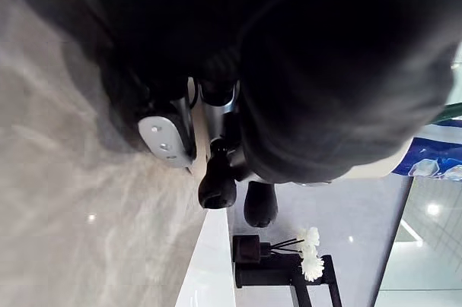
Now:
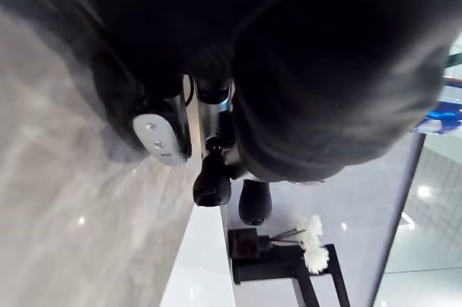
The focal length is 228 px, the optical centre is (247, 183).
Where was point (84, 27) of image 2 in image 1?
on the gripper
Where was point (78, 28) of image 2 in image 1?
on the gripper
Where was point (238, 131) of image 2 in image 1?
on the gripper
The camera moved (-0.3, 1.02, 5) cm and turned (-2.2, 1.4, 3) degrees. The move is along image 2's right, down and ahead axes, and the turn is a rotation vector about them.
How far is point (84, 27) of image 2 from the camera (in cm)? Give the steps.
Same point in image 1: it moves with the camera, so can't triangulate
Estimated depth ≈ 6.2 cm
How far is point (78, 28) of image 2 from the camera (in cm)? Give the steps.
Same point in image 1: it moves with the camera, so can't triangulate
Estimated depth ≈ 6.0 cm
